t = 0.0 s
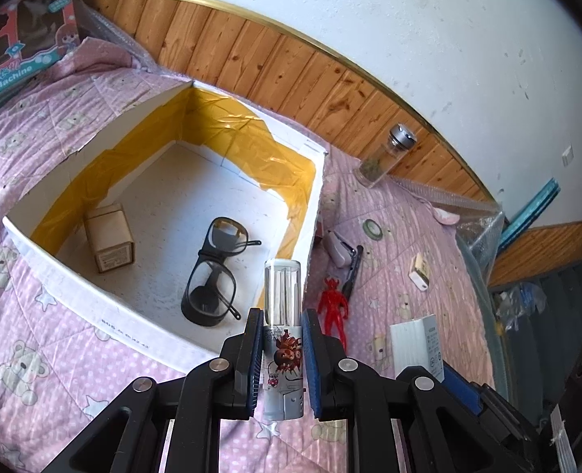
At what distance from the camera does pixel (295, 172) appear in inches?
The depth is 14.9 inches.

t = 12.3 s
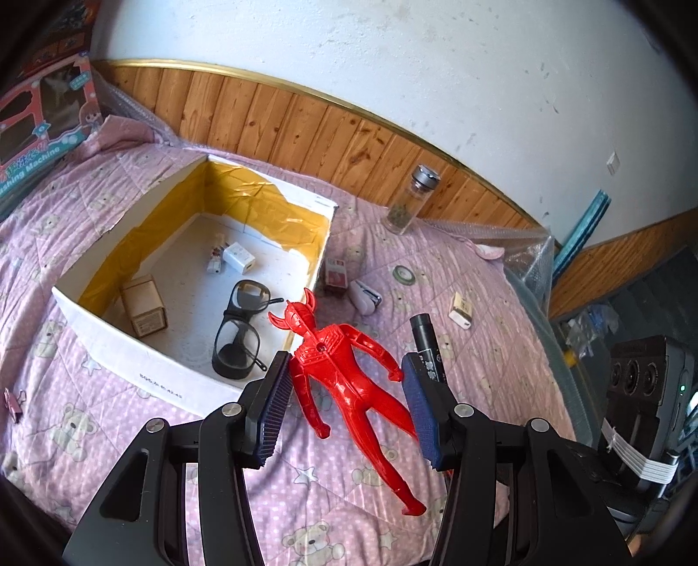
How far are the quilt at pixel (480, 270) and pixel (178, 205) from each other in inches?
Approximately 32.7 inches.

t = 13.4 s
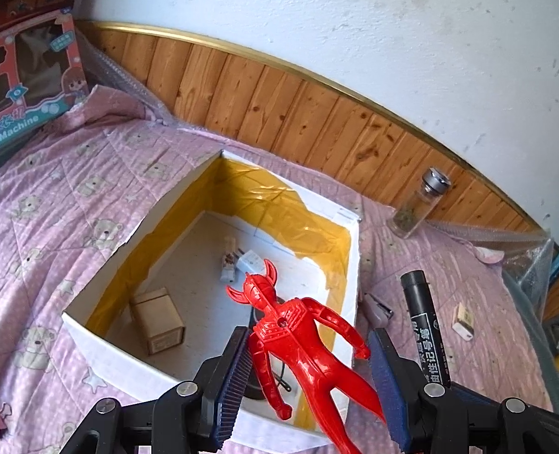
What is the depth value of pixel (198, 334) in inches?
About 12.2 inches.

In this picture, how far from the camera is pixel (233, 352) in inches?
Close to 3.7 inches.

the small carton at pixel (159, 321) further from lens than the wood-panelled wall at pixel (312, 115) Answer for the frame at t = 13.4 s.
no

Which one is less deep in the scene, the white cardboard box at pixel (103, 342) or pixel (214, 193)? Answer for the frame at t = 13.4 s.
The white cardboard box at pixel (103, 342), it seems.

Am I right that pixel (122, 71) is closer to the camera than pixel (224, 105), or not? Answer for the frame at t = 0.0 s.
no

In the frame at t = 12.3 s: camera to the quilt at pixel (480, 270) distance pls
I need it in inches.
31.4 inches or so.

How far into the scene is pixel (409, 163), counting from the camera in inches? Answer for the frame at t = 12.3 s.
The depth is 26.9 inches.

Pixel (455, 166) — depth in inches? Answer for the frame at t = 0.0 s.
28.5 inches.

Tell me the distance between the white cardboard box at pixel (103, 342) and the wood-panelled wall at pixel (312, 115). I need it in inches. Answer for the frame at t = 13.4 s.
Close to 24.7 inches.

